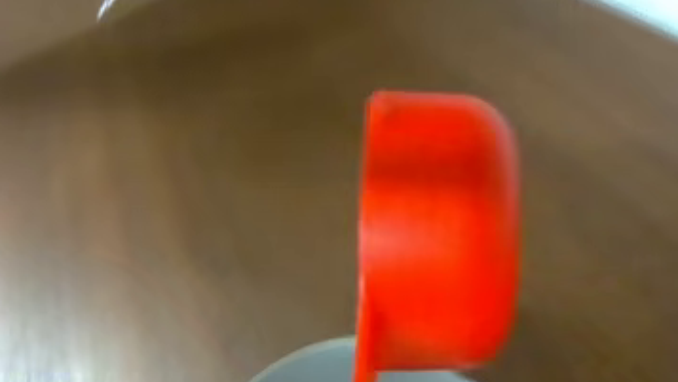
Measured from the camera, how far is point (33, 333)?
0.462 meters

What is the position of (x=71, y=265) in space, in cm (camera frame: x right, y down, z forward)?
(-21.7, 6.1, 50.9)

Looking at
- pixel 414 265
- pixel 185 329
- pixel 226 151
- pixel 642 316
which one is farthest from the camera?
pixel 226 151

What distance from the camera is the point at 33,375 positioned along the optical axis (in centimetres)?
43.0

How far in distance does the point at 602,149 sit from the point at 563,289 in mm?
127

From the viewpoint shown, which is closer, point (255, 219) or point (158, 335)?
point (158, 335)

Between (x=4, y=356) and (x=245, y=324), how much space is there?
192mm

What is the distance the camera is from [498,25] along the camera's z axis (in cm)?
58.6

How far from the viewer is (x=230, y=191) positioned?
518mm

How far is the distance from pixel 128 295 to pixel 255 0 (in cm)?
46.3

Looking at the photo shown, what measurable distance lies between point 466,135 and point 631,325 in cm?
26.7

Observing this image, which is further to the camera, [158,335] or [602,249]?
[158,335]

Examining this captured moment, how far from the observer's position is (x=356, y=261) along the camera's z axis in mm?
417

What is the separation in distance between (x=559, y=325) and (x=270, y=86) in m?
0.390

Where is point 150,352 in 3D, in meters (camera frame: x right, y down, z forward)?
(-0.125, 0.108, 0.412)

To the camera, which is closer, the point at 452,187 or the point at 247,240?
the point at 452,187

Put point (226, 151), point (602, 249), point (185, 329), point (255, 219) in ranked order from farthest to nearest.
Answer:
point (226, 151) → point (255, 219) → point (185, 329) → point (602, 249)

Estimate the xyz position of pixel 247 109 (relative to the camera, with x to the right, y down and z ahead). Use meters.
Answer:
(-0.087, -0.078, 0.607)

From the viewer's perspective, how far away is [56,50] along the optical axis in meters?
0.871

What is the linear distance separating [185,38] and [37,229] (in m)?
0.315

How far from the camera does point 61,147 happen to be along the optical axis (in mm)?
663

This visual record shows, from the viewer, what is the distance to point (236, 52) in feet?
2.317

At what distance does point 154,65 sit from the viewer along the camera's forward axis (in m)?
0.743
